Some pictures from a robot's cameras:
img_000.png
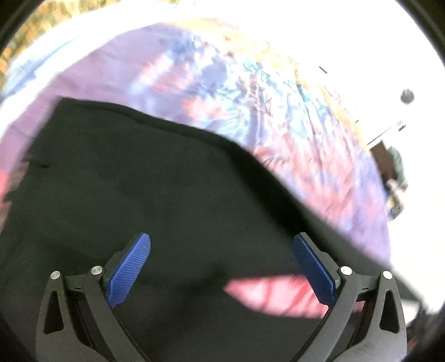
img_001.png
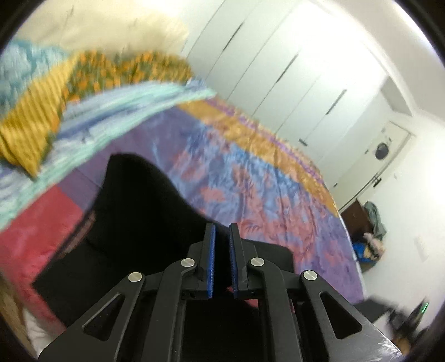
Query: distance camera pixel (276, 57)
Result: 165.5 cm from the camera.
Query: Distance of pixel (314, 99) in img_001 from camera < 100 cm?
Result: no
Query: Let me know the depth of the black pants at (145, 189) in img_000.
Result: Depth: 17.8 cm.
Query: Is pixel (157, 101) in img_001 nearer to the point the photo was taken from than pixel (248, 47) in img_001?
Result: yes
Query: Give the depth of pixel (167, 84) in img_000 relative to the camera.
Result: It's roughly 27.1 cm from the lens.
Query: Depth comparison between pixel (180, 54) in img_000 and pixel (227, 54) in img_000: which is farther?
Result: Pixel (227, 54) in img_000 is farther.
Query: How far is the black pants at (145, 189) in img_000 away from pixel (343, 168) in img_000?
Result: Approximately 53.0 cm.
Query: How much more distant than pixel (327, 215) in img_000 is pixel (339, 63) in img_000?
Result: Just about 97.3 cm.
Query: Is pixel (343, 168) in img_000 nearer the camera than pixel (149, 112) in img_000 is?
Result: no
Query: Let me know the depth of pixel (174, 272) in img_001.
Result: Pixel (174, 272) in img_001 sits about 6.7 cm away.
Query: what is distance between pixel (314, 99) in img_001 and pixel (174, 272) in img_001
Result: About 246.1 cm.
